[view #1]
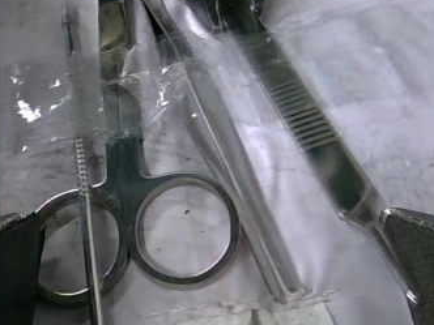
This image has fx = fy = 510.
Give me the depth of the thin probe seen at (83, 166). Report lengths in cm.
~11.2 cm.
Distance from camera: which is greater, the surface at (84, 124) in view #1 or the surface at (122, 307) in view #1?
The surface at (84, 124) in view #1.
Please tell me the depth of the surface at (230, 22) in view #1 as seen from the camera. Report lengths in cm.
~15.1 cm.
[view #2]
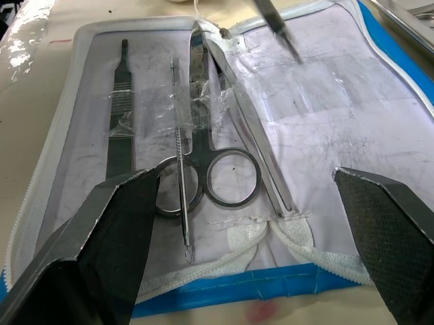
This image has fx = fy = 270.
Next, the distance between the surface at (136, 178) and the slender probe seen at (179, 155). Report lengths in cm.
~2.9 cm.
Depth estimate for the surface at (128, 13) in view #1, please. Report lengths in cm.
~15.0 cm.
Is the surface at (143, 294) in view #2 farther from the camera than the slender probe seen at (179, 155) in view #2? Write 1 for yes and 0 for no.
0
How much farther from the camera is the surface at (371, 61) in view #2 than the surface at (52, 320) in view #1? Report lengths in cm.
4.8 cm.
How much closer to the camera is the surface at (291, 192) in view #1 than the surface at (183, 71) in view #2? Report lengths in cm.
3.0 cm.
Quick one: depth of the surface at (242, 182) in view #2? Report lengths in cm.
~10.5 cm.
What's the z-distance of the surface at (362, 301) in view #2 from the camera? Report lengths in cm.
~8.0 cm.
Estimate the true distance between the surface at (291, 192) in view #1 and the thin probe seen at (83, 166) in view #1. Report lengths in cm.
~4.6 cm.
